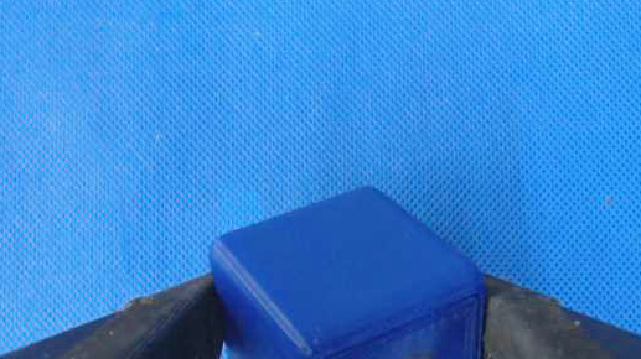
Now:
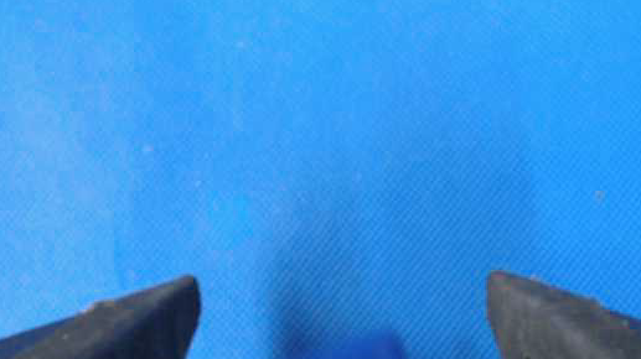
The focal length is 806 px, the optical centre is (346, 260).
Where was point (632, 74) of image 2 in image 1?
out of view
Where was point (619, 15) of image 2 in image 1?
[635, 22]
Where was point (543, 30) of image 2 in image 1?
[560, 33]
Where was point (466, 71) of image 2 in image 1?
[483, 71]
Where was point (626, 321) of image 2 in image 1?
on the gripper
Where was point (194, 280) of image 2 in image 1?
moved
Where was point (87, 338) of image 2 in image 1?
on the gripper
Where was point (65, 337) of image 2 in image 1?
on the gripper
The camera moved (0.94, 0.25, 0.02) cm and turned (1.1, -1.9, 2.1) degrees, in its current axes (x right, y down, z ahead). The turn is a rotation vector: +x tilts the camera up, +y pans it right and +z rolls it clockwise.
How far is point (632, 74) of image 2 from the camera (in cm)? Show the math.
Match in image 1: out of view, so can't triangulate
Depth ≈ 20.4 cm
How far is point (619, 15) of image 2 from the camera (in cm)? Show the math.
Match in image 1: (635, 22)
Lens distortion: small
With the camera's turn undone = (635, 22) rotated by (-1.1, 1.9, -2.1) degrees = (655, 25)
Disparity in x = 655 − 619 = 36 px
Pixels from centre = 655 − 346 = 309 px
Depth = (focal length × move right − pixels from centre × move ahead) / disparity = (806 × 0.94 − 309 × 0.02) / 36 = (757.64 − 6.18) / 36 = 751.46 / 36 = 20.9 cm
